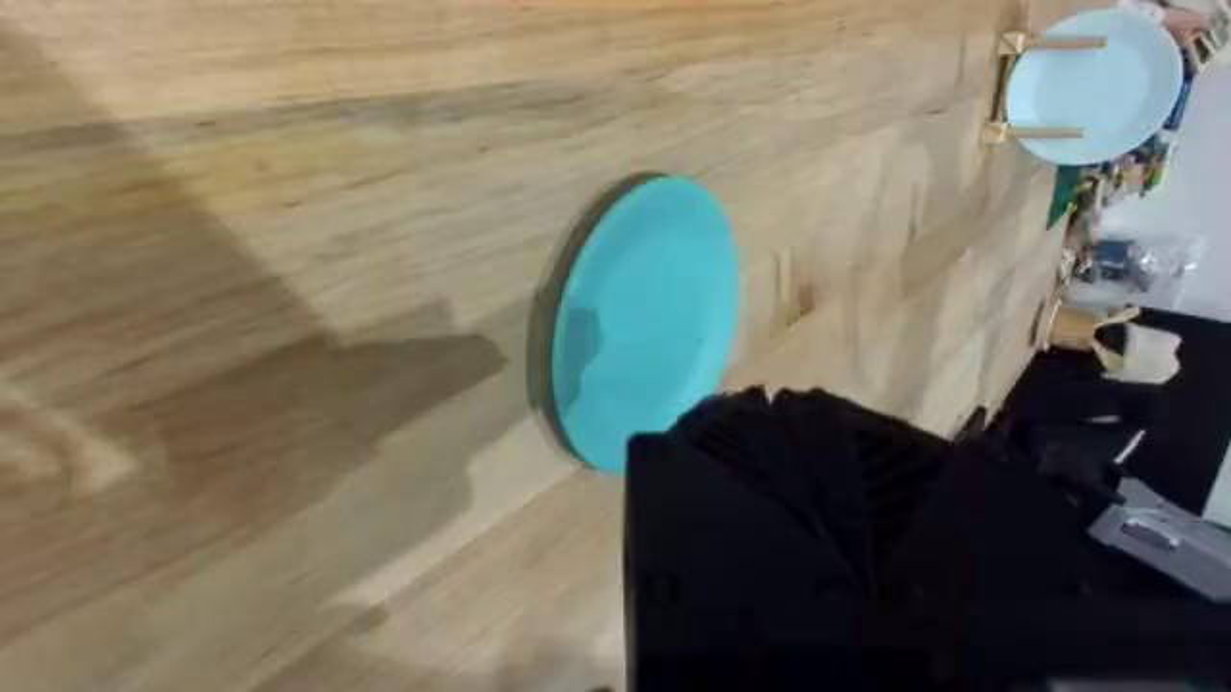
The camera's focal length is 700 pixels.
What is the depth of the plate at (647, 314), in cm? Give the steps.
Actual size ≈ 11.3 cm
Opposite edges: (611, 472), (678, 180)
Apparent size = sqrt((678 - 611)^2 + (472 - 180)^2) = 300 px
Depth = focal length * actual size / apparent size = 700 * 11.3 / 300 = 26.4 cm
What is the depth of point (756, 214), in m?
0.324
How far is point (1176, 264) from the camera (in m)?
2.264
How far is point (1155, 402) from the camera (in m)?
1.759
